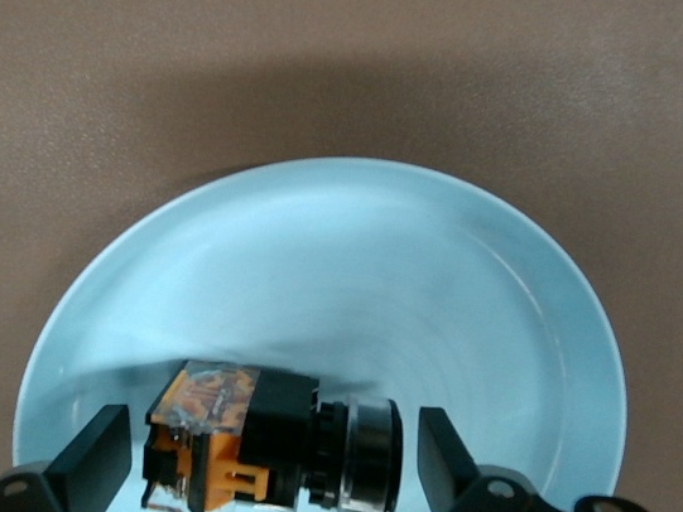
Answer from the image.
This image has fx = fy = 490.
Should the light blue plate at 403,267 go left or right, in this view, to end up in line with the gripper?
left
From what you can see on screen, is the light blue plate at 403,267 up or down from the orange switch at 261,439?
up
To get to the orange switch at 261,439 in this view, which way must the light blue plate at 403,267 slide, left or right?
left
